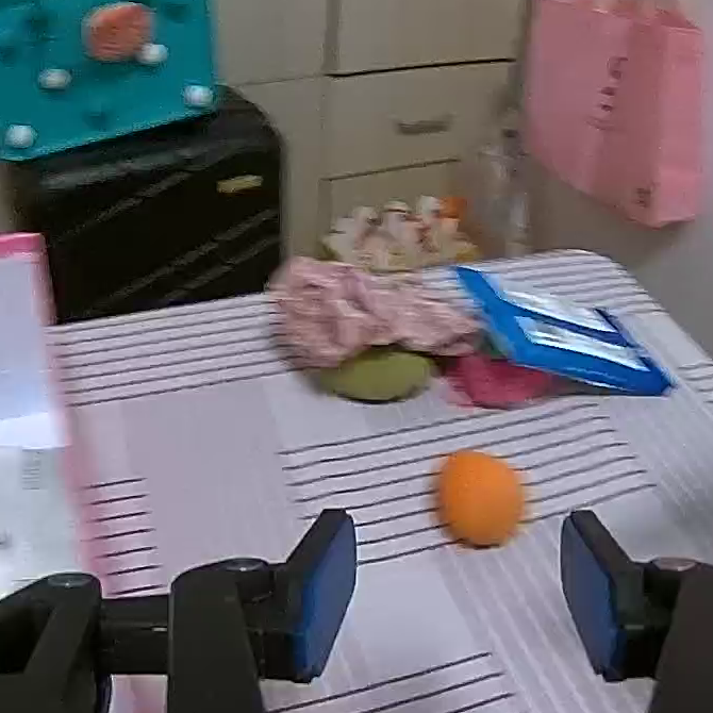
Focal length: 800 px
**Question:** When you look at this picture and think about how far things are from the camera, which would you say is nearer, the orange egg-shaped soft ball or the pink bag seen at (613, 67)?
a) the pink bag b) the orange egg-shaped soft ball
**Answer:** b) the orange egg-shaped soft ball

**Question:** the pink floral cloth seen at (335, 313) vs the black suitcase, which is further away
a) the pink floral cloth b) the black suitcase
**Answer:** b) the black suitcase

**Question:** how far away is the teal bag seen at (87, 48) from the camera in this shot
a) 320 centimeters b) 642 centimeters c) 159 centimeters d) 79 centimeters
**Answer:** d) 79 centimeters

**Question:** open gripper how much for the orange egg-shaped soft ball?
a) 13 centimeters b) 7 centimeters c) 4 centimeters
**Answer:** c) 4 centimeters

